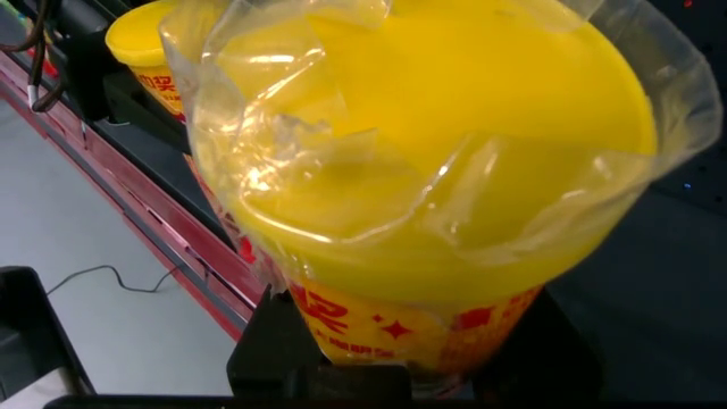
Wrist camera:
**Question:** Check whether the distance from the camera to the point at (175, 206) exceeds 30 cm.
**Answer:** yes

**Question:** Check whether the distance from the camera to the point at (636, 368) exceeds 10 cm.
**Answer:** yes

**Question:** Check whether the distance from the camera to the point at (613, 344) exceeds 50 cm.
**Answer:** no

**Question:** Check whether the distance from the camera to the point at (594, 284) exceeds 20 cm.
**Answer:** yes

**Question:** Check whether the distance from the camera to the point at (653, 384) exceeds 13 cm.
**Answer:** yes

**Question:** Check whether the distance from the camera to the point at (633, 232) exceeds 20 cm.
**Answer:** yes

